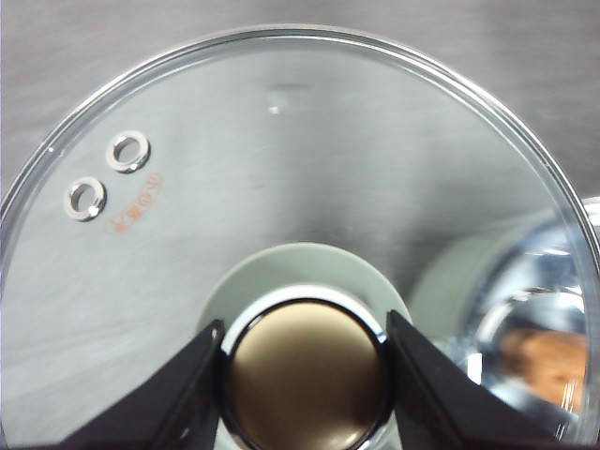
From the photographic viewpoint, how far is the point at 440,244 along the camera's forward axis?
0.41 m

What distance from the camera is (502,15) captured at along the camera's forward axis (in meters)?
0.45

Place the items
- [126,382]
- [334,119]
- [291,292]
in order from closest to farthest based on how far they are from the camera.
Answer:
[291,292]
[126,382]
[334,119]

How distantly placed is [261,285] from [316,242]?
28.3 centimetres

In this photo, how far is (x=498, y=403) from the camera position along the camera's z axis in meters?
0.08

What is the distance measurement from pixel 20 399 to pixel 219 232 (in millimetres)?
228

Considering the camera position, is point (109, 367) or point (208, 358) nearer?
point (208, 358)

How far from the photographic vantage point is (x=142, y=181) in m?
0.41

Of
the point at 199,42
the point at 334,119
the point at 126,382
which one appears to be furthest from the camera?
the point at 334,119

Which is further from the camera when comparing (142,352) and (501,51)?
(501,51)

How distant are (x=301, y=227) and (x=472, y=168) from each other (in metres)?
0.17

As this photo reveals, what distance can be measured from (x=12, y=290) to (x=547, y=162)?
0.44 meters

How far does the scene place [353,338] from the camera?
0.345 feet

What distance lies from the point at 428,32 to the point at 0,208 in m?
0.42

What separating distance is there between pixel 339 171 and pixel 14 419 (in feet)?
1.22

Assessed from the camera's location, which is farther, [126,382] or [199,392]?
[126,382]

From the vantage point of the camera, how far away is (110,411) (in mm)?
78

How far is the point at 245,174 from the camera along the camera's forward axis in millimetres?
417

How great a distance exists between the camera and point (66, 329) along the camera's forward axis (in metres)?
0.39

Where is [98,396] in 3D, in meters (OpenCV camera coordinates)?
(-0.188, 0.152, 0.378)

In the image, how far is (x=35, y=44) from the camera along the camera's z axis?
0.44 m

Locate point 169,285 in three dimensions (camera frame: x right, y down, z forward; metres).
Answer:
(-0.133, 0.057, 0.398)

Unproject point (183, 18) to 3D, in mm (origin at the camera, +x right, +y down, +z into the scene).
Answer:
(-135, -217, 450)
